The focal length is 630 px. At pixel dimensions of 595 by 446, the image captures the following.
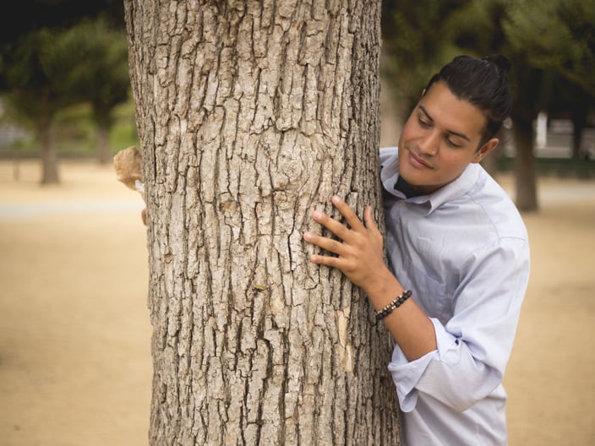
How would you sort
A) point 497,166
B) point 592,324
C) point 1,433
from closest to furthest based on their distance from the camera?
point 1,433 < point 592,324 < point 497,166

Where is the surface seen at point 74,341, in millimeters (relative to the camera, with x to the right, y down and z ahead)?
(-2113, 1126, 6026)

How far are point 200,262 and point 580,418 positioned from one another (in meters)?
3.81

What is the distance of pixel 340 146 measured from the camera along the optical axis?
1.66 metres

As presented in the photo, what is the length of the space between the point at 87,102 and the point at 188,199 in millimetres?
27268

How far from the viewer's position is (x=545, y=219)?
47.7ft

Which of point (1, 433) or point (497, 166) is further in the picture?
point (497, 166)

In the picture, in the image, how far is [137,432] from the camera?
424 cm

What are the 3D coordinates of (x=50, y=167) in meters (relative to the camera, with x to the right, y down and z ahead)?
(-8.30, -1.86, 21.34)

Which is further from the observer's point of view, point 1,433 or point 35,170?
point 35,170

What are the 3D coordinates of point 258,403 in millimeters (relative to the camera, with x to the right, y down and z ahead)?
(-100, 460, 1617)

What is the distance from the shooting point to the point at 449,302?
70.0 inches

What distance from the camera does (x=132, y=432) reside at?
4.23m

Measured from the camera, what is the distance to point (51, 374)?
17.0 ft

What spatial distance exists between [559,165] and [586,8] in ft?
53.9

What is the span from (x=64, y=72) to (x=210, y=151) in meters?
20.8

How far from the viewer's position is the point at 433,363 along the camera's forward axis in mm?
1559

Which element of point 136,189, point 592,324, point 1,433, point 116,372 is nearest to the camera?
point 136,189

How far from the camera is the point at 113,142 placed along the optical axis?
41.4 metres

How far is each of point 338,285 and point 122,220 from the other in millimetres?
13461

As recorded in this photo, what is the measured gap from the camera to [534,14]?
11.6m

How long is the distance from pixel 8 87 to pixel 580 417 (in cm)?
1649

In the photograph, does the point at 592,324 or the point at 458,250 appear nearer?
the point at 458,250
